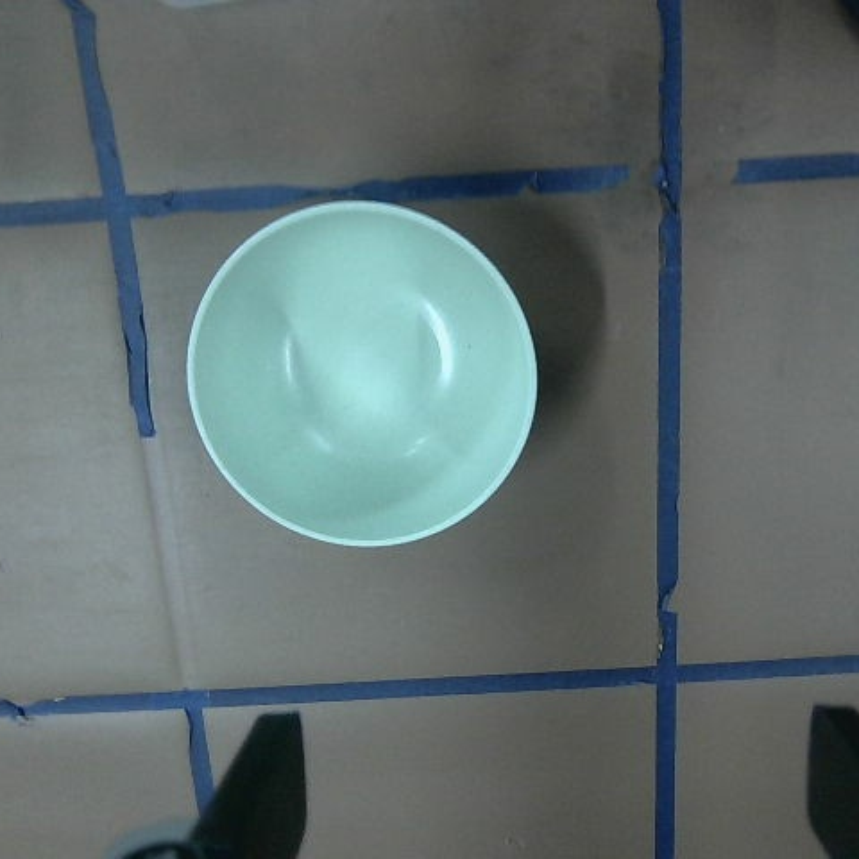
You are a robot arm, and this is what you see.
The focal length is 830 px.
Estimate the small round pale mint-green bowl's real width, not how big it looks in the image. Use centimetres. Answer: Close to 13.4 cm.
Guess how far the small round pale mint-green bowl is from the lens. Use centimetres. Answer: The camera is 36.5 cm from the small round pale mint-green bowl.
